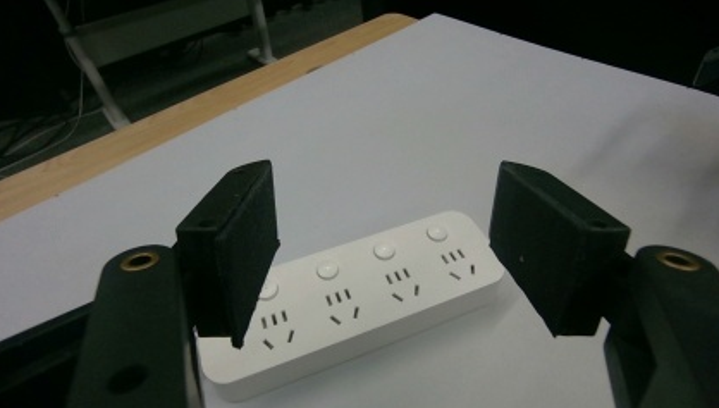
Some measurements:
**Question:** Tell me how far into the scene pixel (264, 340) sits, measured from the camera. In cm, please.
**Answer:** 22.5

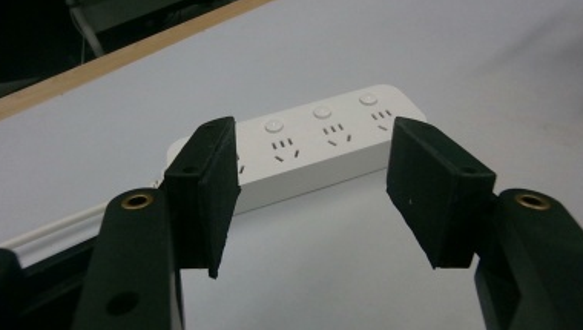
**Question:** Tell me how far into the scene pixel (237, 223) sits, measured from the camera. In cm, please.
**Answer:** 25.3

